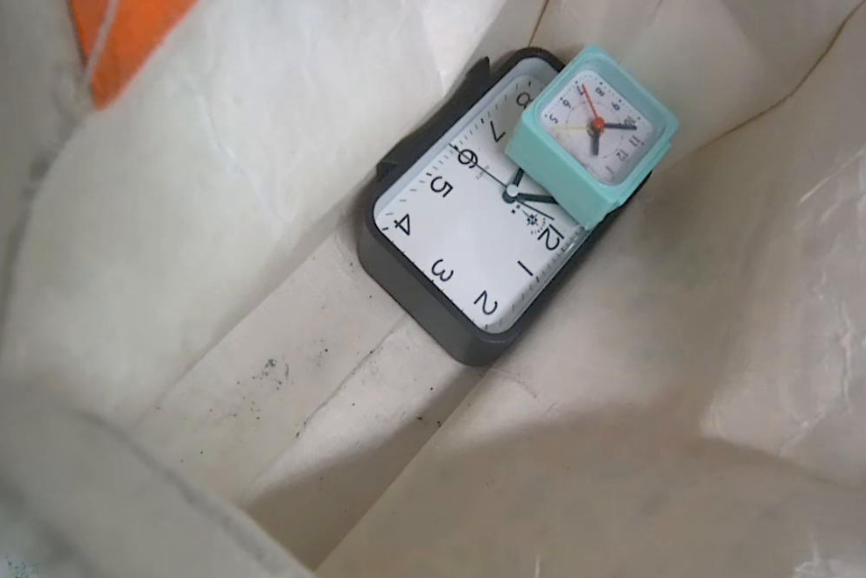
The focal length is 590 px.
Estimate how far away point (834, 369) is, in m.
0.19
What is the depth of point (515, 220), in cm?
28.8
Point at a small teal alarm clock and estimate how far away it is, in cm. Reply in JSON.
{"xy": [592, 133], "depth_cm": 27.7}
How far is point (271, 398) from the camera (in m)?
0.29
